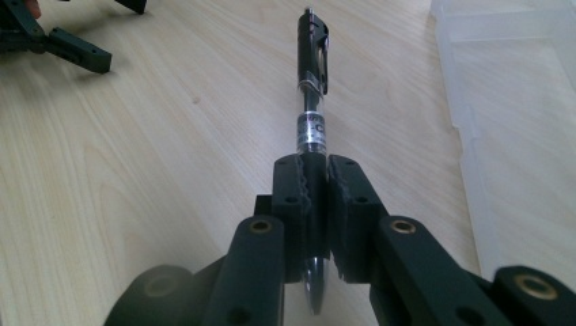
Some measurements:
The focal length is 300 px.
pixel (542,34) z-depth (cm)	19.5
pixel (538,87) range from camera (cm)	17.4
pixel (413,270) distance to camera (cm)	5.5
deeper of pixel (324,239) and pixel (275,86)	pixel (275,86)
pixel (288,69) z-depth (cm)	21.4
